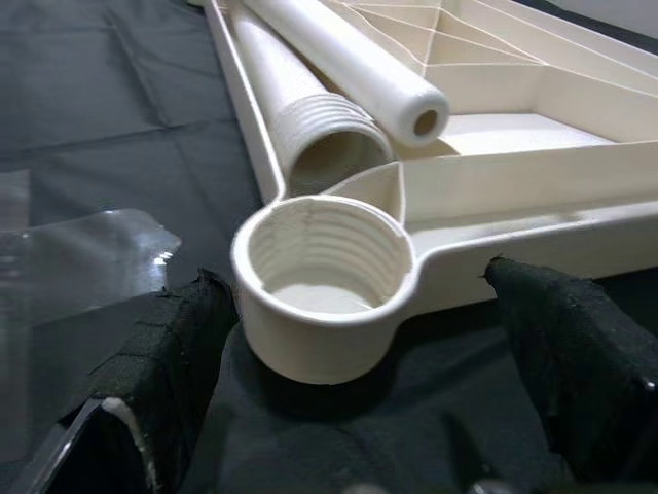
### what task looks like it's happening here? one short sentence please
it looks like a small white table is being put together, with its legs to be screwed into the corner sockets.

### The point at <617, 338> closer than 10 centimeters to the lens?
Yes.

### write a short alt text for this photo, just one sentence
a gripper's view of an upside-down white plastic tabletop with a round threaded corner and loose tubes lying on it, on a black cloth.

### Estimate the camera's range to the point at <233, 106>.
~26.8 centimeters.

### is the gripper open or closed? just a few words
open, with nothing gripped

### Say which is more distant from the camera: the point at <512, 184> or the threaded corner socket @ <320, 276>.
The point at <512, 184>.

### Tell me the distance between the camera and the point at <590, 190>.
~23.2 centimeters.

